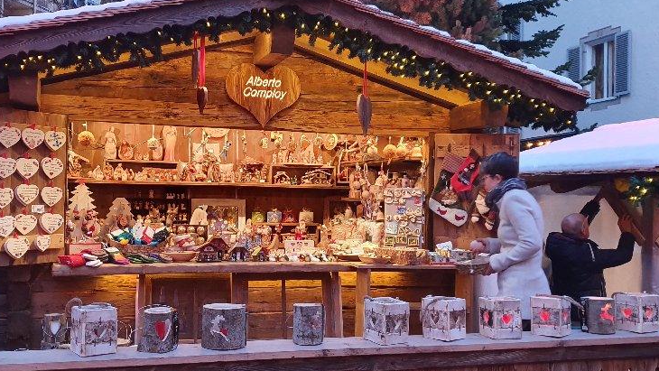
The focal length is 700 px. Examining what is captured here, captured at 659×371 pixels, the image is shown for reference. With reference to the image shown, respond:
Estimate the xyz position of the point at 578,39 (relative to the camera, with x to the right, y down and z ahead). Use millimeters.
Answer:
(5793, -3425, 16721)

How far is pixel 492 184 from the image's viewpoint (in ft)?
16.8

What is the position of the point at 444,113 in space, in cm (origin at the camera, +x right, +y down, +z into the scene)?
(120, -76, 744)

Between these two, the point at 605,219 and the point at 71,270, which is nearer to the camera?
the point at 71,270

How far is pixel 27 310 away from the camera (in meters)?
6.02

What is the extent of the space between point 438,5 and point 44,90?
7227 mm

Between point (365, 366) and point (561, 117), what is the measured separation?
13.7 ft

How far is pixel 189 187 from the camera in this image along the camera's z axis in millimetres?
7921

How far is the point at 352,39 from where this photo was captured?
19.8 ft

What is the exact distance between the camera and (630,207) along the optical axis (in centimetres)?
698

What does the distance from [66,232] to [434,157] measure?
3697 mm

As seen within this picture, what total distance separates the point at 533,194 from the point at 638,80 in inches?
290

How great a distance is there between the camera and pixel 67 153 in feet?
20.5

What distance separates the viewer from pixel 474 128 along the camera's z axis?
7.17 m

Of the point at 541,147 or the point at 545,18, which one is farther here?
the point at 545,18

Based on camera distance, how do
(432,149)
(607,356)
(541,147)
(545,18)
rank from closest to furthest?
(607,356) → (432,149) → (541,147) → (545,18)

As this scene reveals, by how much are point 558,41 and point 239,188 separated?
11931 mm

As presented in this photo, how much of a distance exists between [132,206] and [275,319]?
2.24m

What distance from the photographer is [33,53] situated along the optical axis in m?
5.23

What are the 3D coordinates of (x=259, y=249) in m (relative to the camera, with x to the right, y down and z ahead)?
(-0.68, 0.62, 6.72)

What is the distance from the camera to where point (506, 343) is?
3933 millimetres

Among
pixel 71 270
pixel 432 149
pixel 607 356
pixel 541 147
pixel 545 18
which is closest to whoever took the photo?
pixel 607 356

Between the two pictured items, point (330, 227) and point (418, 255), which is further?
point (330, 227)
